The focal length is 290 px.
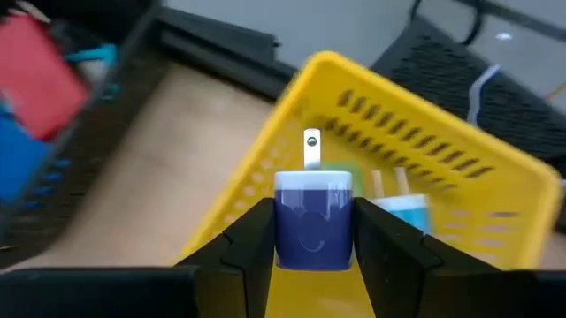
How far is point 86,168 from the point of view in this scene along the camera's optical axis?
0.486 ft

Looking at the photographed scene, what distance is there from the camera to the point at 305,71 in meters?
0.120

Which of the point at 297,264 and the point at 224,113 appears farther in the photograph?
the point at 224,113

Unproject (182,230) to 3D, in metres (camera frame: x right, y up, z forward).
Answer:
(-0.058, -0.040, 0.163)

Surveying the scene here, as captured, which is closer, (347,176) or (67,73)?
(347,176)

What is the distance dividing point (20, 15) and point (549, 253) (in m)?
0.317

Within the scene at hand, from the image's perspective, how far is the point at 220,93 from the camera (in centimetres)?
18.2

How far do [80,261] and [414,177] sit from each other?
0.194m

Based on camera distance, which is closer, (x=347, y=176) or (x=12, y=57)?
(x=347, y=176)

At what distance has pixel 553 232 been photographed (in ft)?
0.523

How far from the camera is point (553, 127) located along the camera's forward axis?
17.85 inches

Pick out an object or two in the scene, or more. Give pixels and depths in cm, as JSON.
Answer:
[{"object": "yellow tray", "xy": [416, 151], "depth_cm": 14.5}]

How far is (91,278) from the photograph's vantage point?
0.035 metres

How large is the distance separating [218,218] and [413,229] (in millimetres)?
70

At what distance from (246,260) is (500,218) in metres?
0.123

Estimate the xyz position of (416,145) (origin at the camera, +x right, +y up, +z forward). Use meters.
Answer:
(0.065, 0.007, 0.141)

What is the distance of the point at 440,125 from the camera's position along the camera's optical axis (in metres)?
0.122

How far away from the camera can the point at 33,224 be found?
0.422 feet
